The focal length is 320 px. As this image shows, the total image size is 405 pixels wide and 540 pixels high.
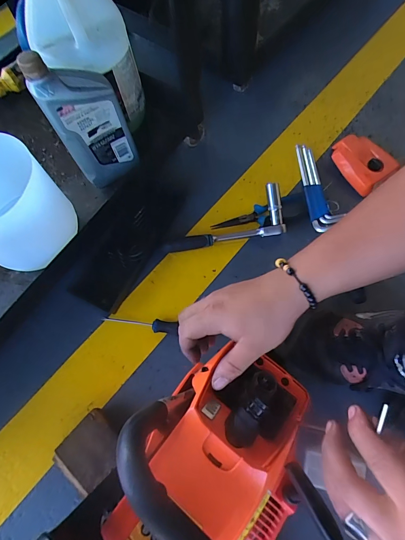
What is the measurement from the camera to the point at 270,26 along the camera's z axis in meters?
0.72

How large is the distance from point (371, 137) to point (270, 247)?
0.36 meters

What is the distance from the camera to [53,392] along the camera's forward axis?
527 millimetres

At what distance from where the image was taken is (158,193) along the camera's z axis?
649mm

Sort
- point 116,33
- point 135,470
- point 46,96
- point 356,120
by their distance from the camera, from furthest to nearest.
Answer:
point 356,120 > point 116,33 > point 46,96 > point 135,470

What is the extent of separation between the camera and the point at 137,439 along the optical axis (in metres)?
0.28

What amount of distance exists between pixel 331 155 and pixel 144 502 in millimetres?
681

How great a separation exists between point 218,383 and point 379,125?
27.62 inches

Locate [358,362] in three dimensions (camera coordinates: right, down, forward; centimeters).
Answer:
(22.0, 13.0, 44.6)

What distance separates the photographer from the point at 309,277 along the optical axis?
1.001 ft

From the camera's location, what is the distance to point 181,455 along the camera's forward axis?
30.0 cm

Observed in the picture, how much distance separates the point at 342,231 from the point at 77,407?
1.562ft

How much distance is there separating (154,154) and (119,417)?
49.0cm

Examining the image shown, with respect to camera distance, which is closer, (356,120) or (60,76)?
(60,76)

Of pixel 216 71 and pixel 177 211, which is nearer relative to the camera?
pixel 177 211

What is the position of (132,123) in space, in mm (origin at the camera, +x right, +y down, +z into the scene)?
(-135, -282, 608)

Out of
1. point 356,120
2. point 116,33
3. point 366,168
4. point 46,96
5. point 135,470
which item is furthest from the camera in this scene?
point 356,120

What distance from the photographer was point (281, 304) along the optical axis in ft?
1.00

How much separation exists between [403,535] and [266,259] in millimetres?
436

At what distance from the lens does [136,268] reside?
0.58 meters

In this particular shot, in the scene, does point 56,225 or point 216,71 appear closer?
point 56,225

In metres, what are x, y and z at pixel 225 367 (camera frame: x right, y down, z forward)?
(0.023, 0.096, 0.313)

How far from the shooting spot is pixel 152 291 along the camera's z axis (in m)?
0.59
